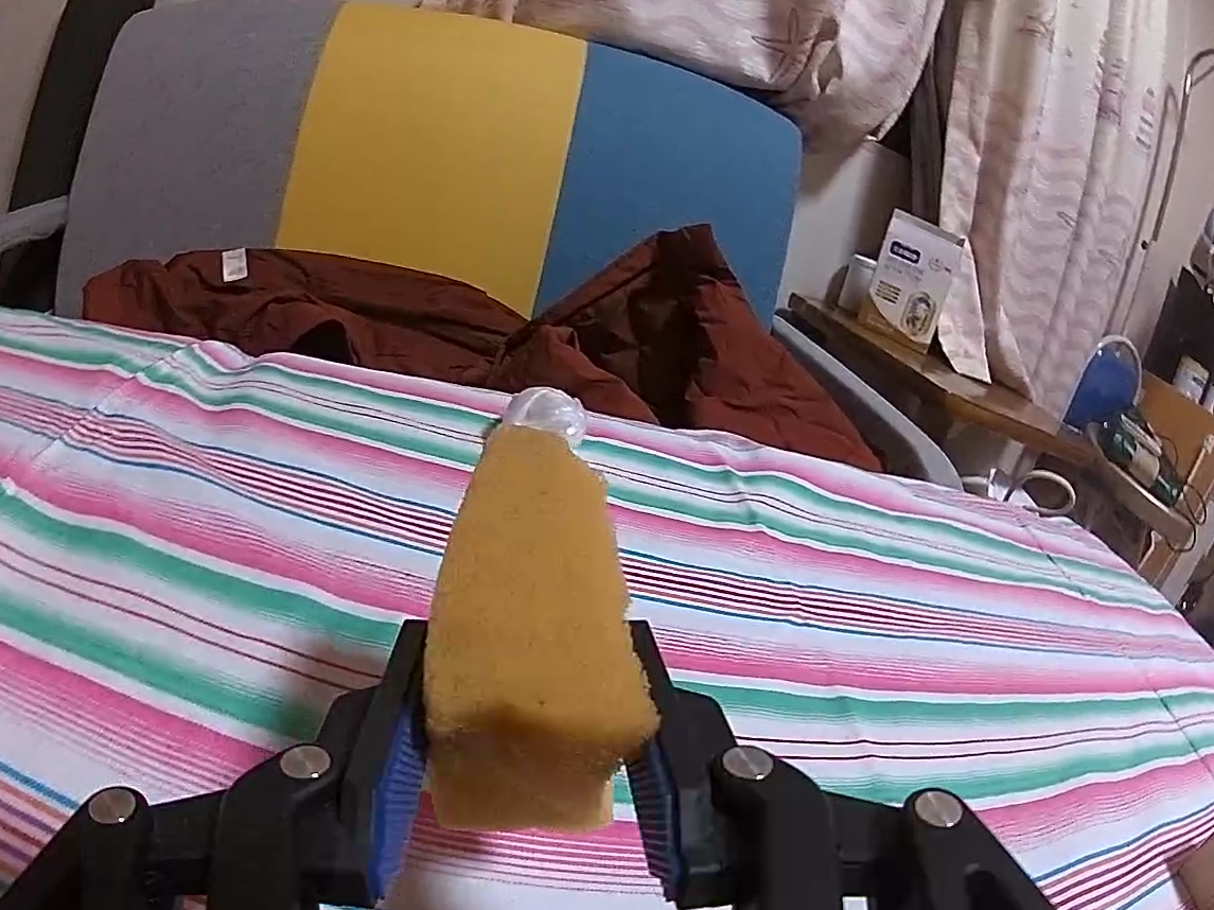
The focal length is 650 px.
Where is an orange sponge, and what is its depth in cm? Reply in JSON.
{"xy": [540, 703], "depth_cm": 8.5}
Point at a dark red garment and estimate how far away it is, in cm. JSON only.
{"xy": [657, 339], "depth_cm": 77.5}
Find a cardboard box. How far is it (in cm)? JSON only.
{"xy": [917, 258], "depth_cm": 98.4}
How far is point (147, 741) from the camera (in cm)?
14.2
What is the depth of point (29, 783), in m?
0.116
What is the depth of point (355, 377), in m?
0.380
